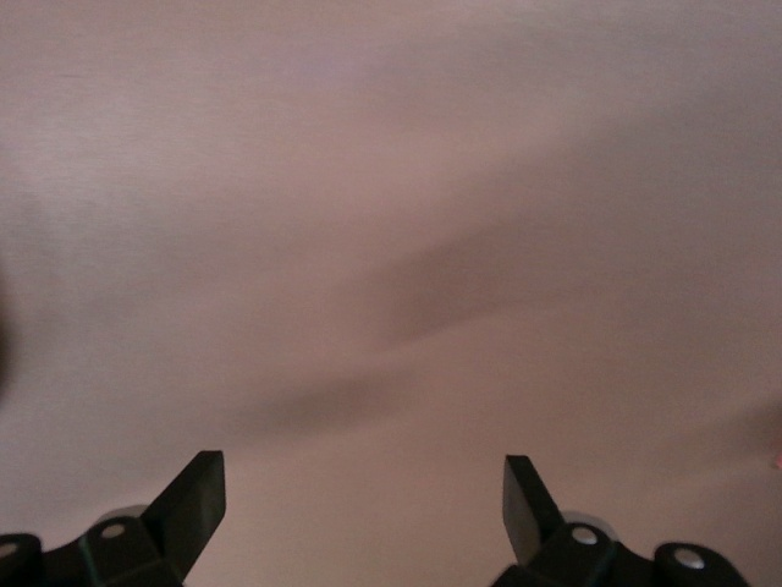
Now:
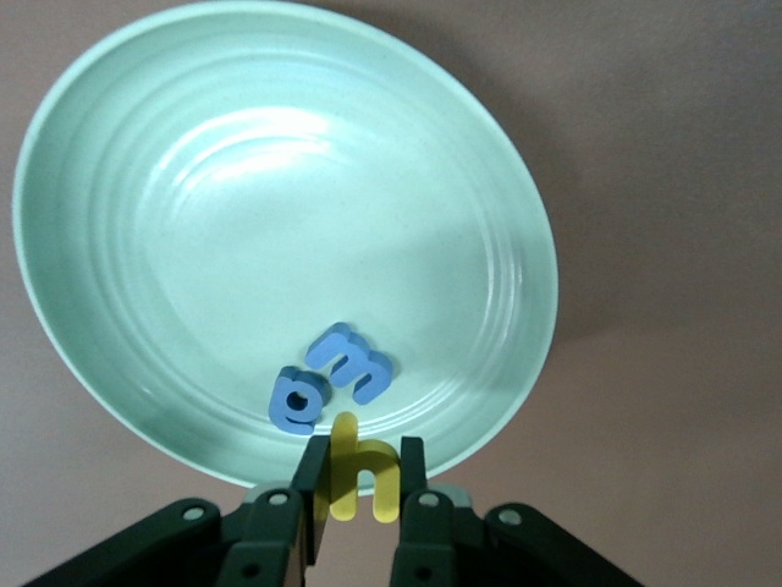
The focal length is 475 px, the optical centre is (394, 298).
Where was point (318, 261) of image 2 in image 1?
out of view
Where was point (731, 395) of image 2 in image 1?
[195, 400]
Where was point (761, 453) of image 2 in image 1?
[250, 453]
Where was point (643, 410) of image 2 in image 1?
[127, 418]
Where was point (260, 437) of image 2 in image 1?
out of view
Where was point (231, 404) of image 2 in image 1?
out of view
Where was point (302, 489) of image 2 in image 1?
on the gripper
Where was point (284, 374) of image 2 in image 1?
out of view
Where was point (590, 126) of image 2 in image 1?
out of view
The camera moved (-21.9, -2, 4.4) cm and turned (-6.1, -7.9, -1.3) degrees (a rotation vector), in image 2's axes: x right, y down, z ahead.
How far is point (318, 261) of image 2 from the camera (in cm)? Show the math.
Same point in image 1: out of view, so can't triangulate
Depth by eye ≈ 19.2 cm
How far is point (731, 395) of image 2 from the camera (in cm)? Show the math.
Same point in image 1: (195, 400)
Lens distortion: small
Corrected for the turn = (195, 400) rotated by (6.1, 7.9, 1.3) degrees = (269, 341)
Shift in x = 269 - 731 = -462 px
Pixels from centre = 269 - 394 = -125 px
Depth = (focal length * move right - pixels from centre * move ahead) / shift = (475 * (-21.9) - (-125) * 4.4) / (-462) = (-10402.5 - (-550)) / (-462) = -9852.5 / (-462) = 21.3 cm
